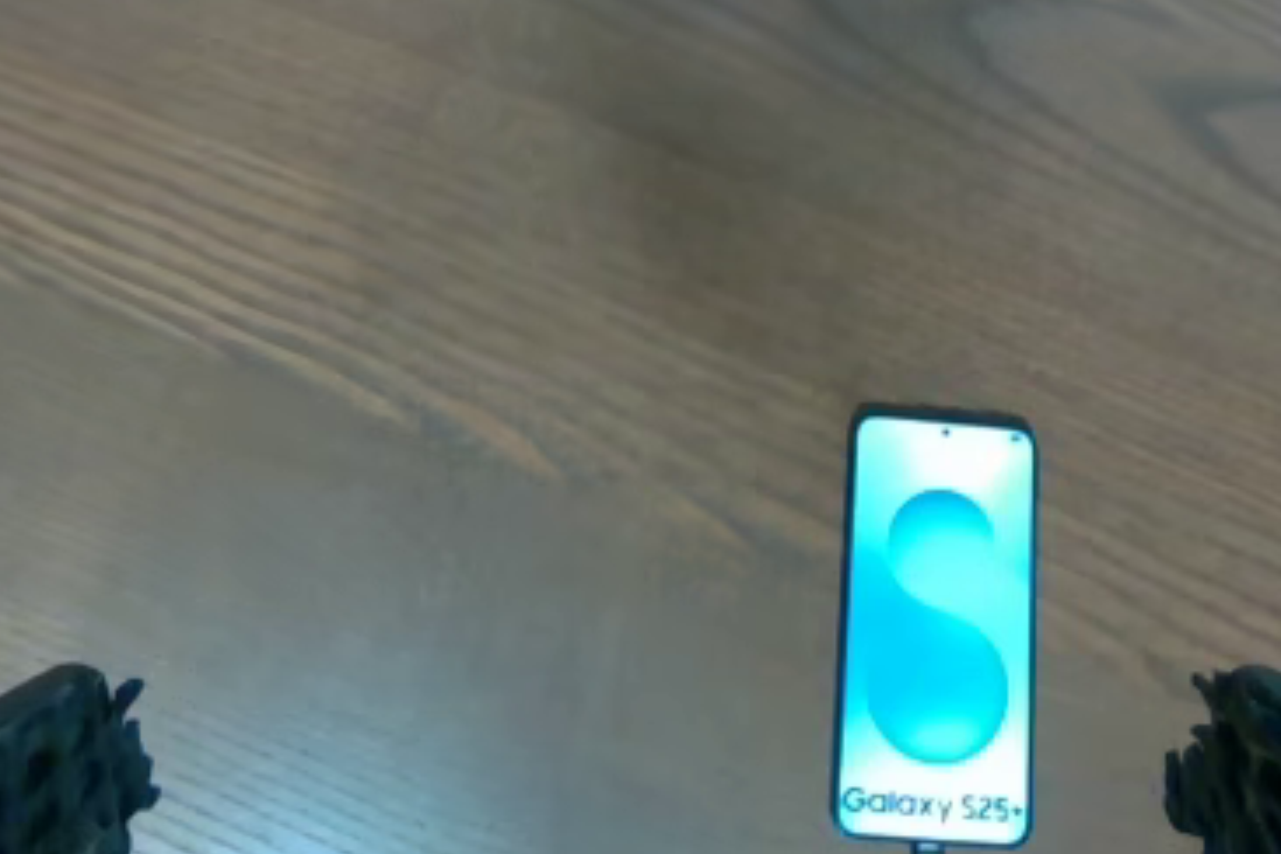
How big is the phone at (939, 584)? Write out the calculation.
Physical size ≈ 16.2 cm
Endpoints: (929, 843), (947, 409)
Size in pixels = √((947 − 929)² + (843 − 409)²) = 434 px
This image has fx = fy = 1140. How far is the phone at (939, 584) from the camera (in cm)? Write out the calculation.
Depth = focal length × physical size / size in pixels = 1140 × 16.2 / 434 = 42.6 cm
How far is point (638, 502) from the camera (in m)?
0.439
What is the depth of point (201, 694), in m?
0.409
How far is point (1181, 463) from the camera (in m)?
0.466
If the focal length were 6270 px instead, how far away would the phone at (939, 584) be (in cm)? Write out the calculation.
Depth = focal length × physical size / size in pixels = 6270 × 16.2 / 434 = 234.0 cm
